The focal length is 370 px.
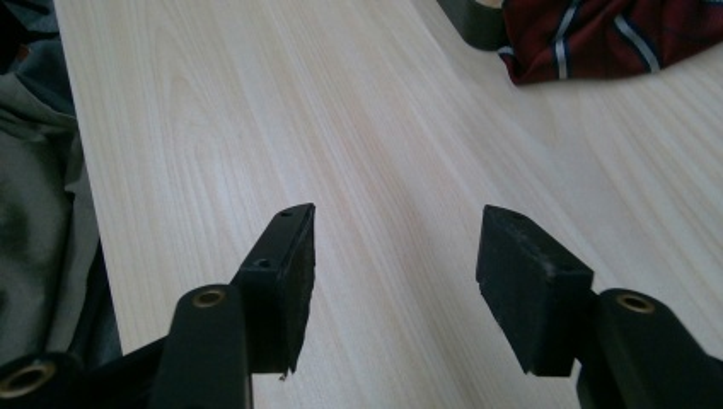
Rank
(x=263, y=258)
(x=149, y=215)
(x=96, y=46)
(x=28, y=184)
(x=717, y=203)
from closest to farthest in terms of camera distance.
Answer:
(x=263, y=258), (x=717, y=203), (x=149, y=215), (x=96, y=46), (x=28, y=184)

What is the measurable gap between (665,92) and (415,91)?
120mm

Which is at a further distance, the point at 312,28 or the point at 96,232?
the point at 96,232

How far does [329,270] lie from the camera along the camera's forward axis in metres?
0.180

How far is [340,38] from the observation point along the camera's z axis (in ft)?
0.716

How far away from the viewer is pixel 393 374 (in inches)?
6.37

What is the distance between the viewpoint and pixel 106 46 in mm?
250

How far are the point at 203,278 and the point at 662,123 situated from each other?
0.775ft

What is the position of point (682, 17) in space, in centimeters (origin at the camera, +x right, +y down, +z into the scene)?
(14.2, -8.2, 16.3)

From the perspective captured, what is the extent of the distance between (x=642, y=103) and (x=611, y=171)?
0.040 metres

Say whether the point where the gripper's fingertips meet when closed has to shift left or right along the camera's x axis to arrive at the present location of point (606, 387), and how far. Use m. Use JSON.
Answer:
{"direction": "right", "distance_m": 0.032}

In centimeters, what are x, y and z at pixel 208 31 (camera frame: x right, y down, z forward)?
(-9.8, -11.1, 23.8)

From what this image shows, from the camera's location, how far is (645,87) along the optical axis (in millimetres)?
180

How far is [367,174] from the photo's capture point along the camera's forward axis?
0.191 m

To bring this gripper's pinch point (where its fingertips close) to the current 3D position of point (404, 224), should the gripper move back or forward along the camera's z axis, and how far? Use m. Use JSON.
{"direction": "forward", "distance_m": 0.068}

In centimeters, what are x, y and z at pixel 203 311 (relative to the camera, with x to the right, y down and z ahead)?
(-2.7, 1.8, 6.3)

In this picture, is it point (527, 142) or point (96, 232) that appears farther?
point (96, 232)

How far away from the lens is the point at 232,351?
0.179ft

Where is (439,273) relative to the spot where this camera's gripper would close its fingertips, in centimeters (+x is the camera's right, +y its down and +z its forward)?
(2.7, 2.5, 5.8)

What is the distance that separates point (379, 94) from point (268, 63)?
7.2cm

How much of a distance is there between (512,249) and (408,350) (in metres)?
0.098

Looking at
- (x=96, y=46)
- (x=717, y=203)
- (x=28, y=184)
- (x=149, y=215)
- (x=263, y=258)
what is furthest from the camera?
(x=28, y=184)

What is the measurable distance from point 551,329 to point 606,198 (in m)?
0.125

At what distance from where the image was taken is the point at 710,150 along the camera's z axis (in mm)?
167

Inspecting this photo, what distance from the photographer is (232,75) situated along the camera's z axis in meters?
0.224

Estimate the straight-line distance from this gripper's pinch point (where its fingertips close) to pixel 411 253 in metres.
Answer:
0.067

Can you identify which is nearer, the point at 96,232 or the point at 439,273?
the point at 439,273
